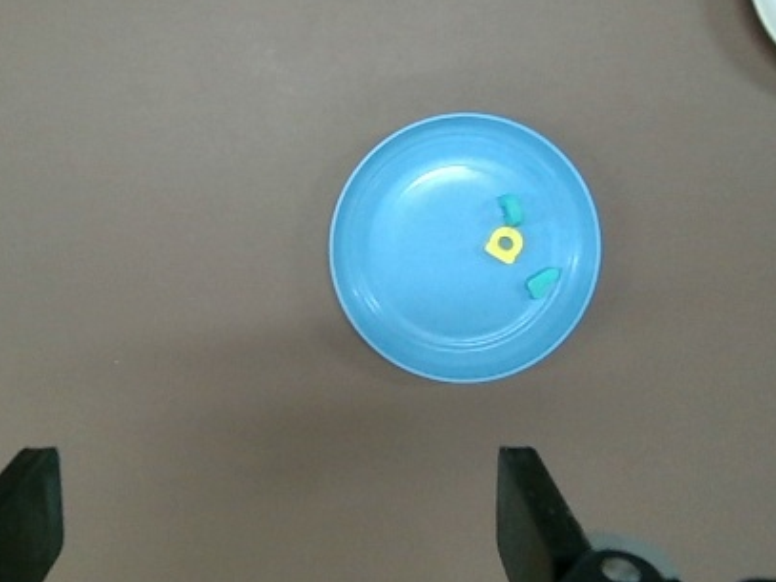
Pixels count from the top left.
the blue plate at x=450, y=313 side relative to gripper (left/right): Right
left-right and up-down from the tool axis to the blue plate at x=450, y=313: 10.2 centimeters to the right, 7.0 centimeters down
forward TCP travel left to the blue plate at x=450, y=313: 38.7 centimeters
